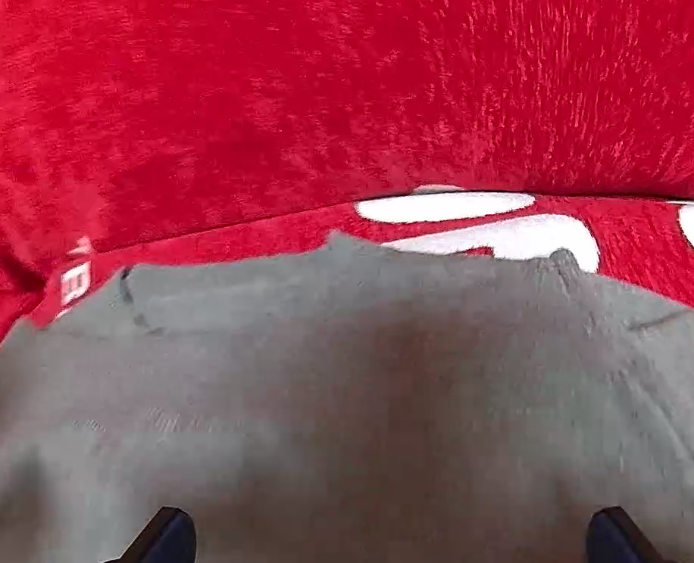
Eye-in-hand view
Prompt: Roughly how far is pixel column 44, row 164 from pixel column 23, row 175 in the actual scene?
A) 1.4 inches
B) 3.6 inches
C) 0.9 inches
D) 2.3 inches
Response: C) 0.9 inches

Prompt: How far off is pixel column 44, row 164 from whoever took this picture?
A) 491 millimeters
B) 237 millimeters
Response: B) 237 millimeters

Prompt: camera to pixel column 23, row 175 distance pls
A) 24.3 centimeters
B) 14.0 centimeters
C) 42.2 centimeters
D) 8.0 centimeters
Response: A) 24.3 centimeters

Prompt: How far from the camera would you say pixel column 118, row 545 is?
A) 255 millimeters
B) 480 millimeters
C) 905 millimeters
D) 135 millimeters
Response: D) 135 millimeters

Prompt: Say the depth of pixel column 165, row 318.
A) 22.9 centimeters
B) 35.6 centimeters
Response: A) 22.9 centimeters

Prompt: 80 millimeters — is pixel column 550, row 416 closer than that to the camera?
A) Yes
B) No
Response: B) No

